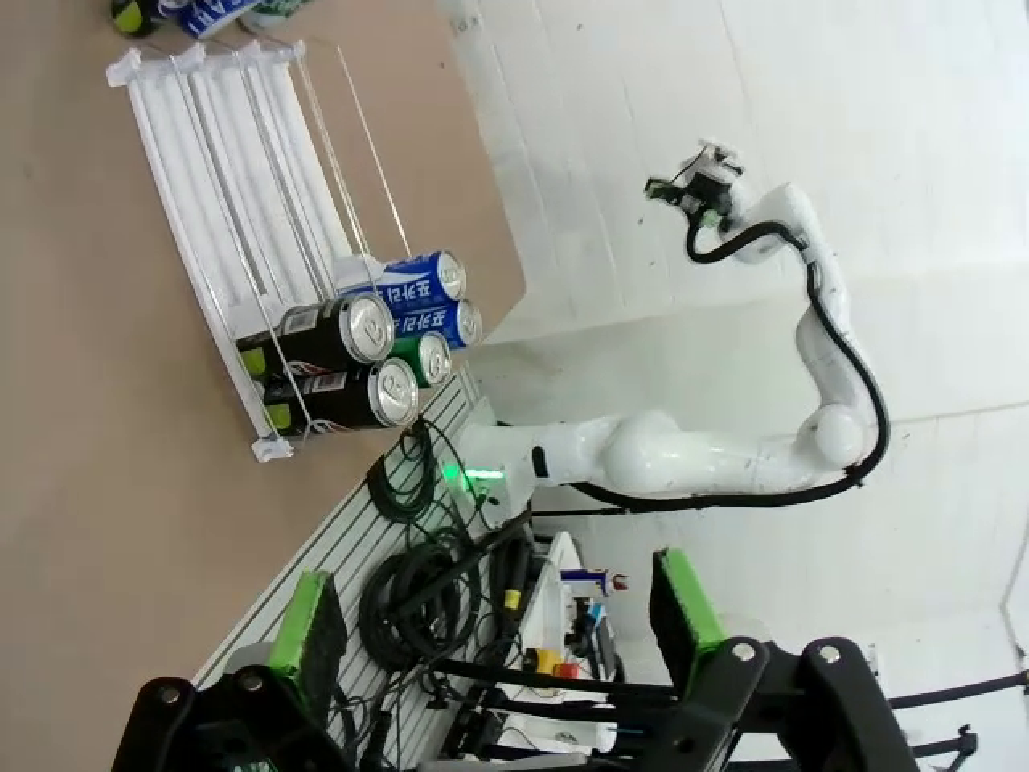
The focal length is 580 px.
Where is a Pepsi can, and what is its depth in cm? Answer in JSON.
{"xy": [430, 280], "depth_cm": 54.8}
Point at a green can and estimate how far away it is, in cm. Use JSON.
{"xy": [426, 353], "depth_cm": 51.2}
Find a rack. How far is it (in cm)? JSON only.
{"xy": [222, 111], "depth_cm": 46.3}
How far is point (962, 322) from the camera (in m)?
1.568
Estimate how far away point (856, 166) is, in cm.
154.2
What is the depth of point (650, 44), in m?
1.586
